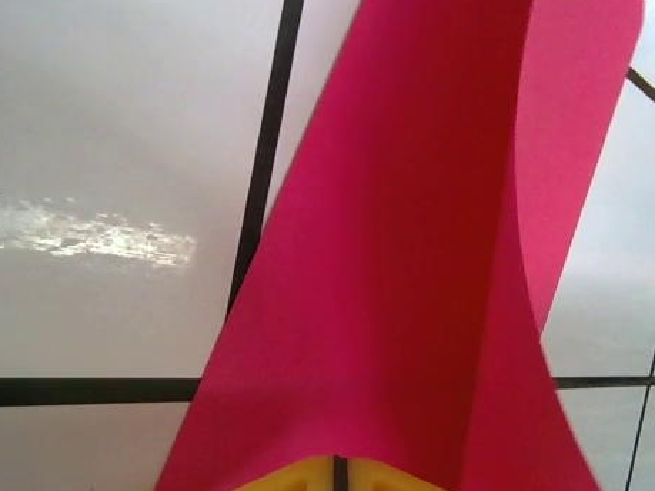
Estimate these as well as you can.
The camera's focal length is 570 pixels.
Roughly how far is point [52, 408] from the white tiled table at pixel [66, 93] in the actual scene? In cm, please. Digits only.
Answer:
4.3
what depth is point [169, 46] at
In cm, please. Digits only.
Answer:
8.4
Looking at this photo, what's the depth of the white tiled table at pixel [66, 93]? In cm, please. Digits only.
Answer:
7.6
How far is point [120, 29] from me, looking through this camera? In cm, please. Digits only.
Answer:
7.9
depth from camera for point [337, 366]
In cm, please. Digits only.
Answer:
10.4
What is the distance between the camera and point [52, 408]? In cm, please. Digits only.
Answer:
7.8
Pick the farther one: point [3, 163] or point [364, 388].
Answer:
point [364, 388]
